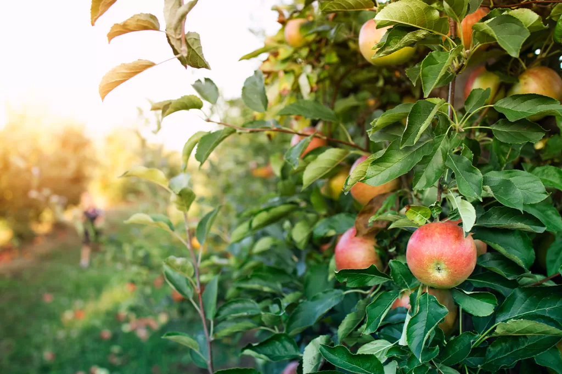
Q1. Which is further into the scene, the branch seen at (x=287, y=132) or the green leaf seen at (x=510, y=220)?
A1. branch

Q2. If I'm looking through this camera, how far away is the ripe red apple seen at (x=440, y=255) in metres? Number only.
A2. 0.516

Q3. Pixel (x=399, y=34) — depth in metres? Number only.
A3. 0.513

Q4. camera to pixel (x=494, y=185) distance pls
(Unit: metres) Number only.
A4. 0.522

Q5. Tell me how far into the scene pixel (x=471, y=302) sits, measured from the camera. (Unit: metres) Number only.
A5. 0.533

